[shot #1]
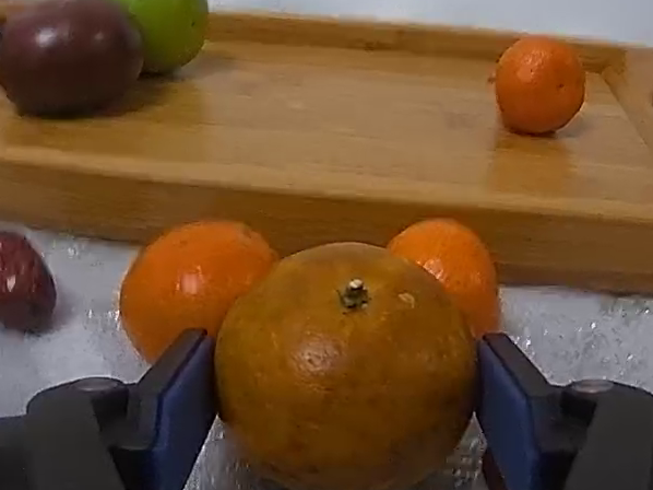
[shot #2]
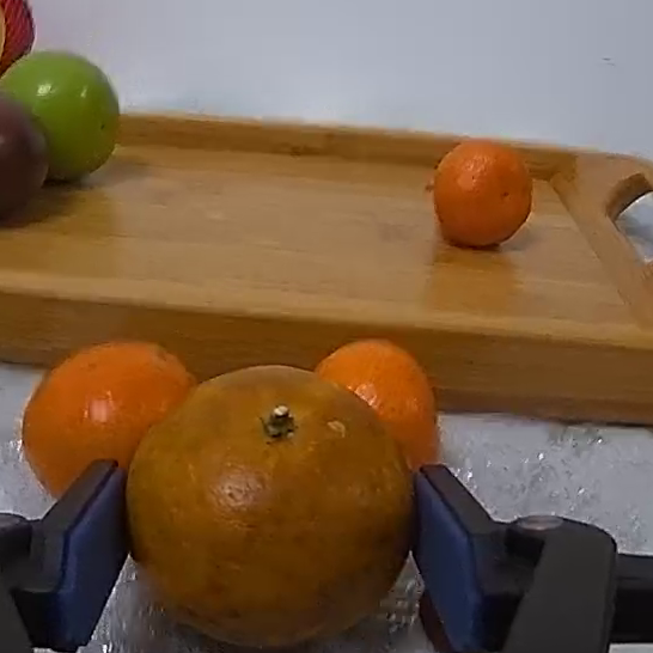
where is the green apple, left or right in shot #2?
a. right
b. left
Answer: b
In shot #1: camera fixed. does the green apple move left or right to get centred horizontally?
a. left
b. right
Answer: b
